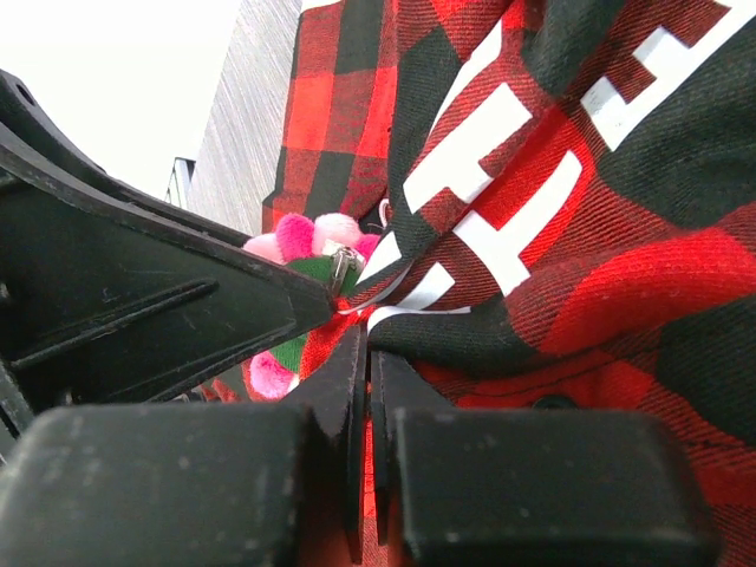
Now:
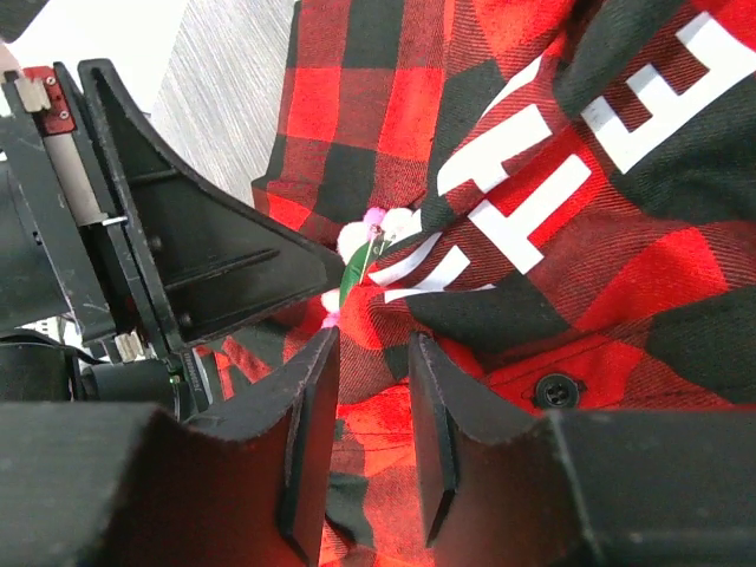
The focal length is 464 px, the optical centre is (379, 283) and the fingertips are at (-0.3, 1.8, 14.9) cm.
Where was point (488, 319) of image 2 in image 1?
[466, 341]
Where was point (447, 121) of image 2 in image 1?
[403, 107]
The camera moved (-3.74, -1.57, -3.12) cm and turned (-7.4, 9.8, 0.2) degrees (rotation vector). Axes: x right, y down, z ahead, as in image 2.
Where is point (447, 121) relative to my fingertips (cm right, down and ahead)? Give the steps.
Same point in image 1: (403, 107)
Lens distortion: small
Corrected for the turn = (403, 107) rotated by (7.4, -9.8, -0.2) degrees = (322, 33)
Disparity in x = 322 − 447 = -125 px
Pixels from centre = 322 − 379 = -57 px
Depth = (focal length × move right − pixels from centre × move ahead) ÷ disparity = (464 × (-3.74) − (-57) × (-3.12)) ÷ (-125) = (-1735.36 − 177.84) ÷ (-125) = -1913.2 ÷ (-125) = 15.3 cm
Right of the camera = (x − centre x) × depth ÷ focal length = (447 − 379) × 15.3 ÷ 464 = 2.2 cm
Down from the camera = (y − centre y) × depth ÷ focal length = (121 − 283) × 15.3 ÷ 464 = -5.3 cm
Offset = (right, down, depth) − fingertips = (2.2, -5.3, 15.3) − (-0.3, 1.8, 14.9) = (2.5, -7.1, 0.4) cm
Is that point where the fingertips would close? no
